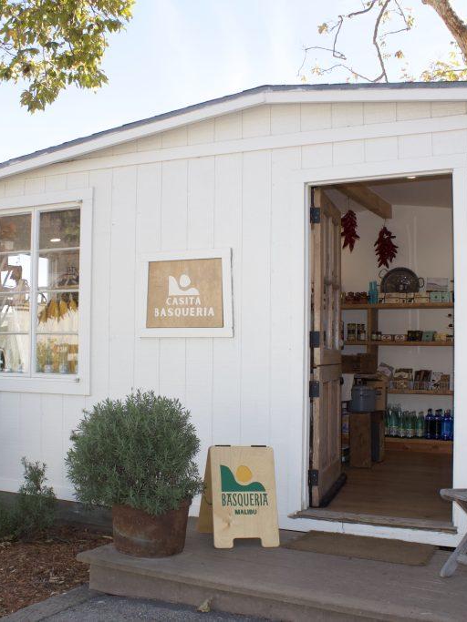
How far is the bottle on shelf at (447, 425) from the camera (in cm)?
810.9
